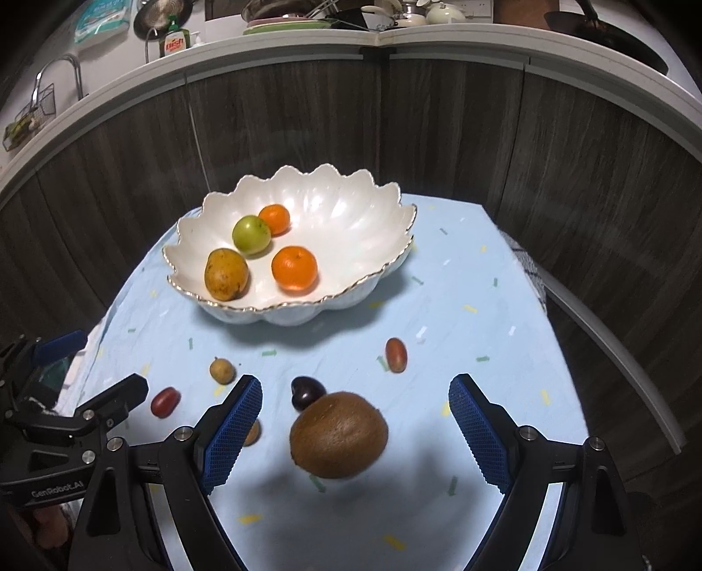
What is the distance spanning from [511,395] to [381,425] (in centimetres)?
12.3

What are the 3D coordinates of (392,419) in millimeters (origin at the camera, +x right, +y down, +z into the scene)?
(28, 88, 188)

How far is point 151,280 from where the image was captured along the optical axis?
0.299 m

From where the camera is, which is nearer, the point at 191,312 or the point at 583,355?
the point at 191,312

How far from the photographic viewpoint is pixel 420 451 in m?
0.169

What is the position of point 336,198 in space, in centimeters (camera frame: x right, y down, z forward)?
(-2.6, -14.7, 36.6)

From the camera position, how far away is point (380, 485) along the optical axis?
15.4 centimetres

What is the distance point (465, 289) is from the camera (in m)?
0.279

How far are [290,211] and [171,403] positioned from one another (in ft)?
0.970

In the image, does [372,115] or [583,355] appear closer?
[583,355]

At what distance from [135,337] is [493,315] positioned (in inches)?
15.70

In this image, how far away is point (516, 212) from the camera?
0.381m

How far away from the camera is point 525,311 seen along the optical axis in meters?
0.250

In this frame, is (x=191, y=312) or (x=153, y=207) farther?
(x=153, y=207)

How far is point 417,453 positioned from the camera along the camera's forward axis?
6.60 inches

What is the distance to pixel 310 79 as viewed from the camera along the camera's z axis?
0.435m

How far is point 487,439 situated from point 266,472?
6.19 inches

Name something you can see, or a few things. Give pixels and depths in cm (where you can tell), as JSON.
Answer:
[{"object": "scalloped white bowl", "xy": [303, 245]}, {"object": "kiwi", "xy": [339, 434], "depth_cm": 14.0}]
